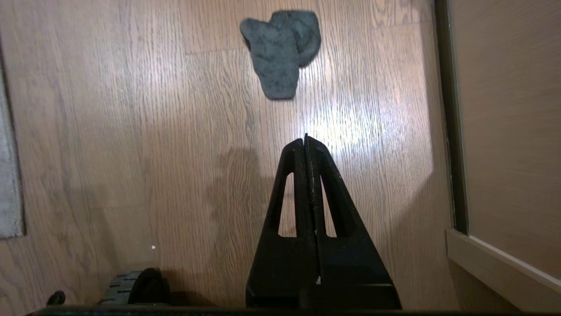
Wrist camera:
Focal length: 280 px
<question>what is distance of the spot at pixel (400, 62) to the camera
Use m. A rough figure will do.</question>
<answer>0.57 m</answer>
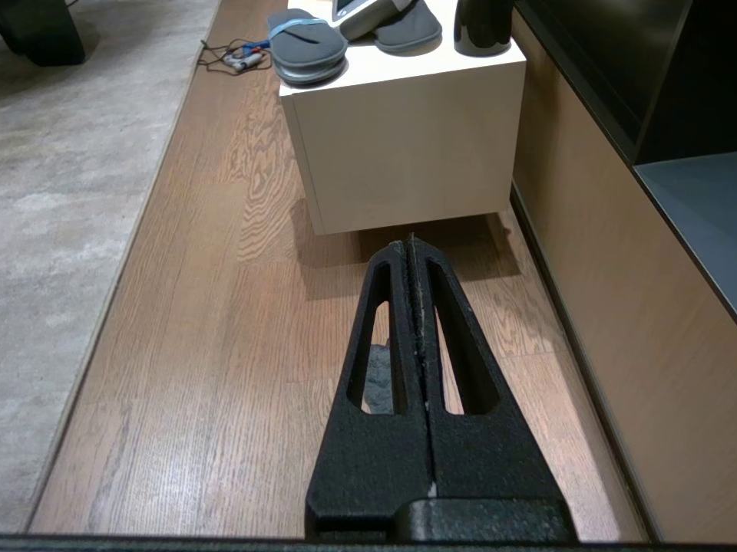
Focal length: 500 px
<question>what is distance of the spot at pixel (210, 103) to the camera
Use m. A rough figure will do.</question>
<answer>1.58 m</answer>
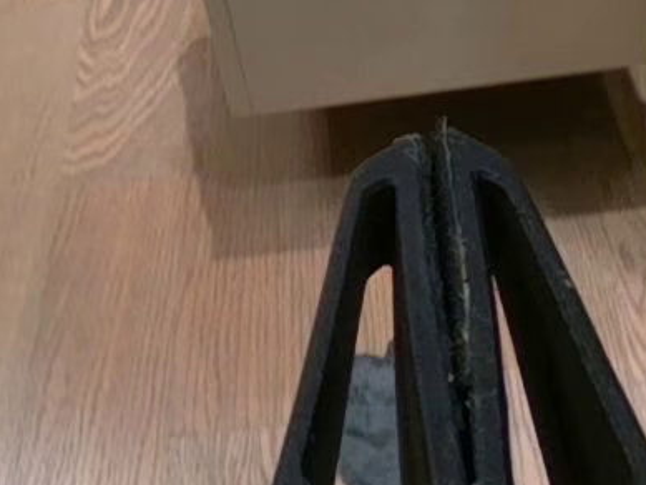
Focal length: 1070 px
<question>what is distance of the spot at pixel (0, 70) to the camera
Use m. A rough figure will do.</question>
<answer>1.21 m</answer>
